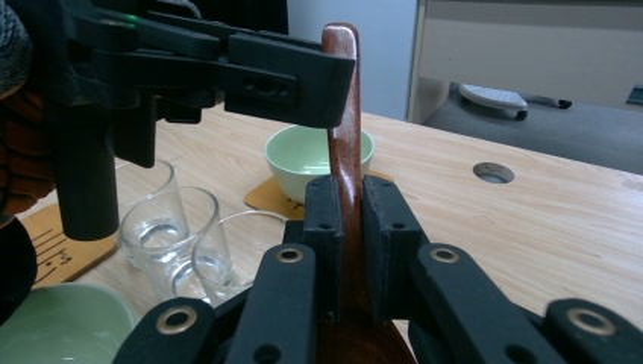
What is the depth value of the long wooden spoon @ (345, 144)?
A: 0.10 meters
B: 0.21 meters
A
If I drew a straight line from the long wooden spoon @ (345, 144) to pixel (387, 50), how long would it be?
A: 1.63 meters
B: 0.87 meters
A
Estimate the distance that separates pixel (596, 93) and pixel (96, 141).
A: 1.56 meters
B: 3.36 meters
A
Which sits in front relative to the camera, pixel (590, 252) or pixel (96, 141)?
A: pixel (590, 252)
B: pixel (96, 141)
B
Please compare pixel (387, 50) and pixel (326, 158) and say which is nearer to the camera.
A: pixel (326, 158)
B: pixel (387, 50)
A
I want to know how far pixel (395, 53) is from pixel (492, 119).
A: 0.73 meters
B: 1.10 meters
A
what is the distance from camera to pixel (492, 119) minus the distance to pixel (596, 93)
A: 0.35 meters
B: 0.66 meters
B
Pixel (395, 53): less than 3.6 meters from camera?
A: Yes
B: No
A
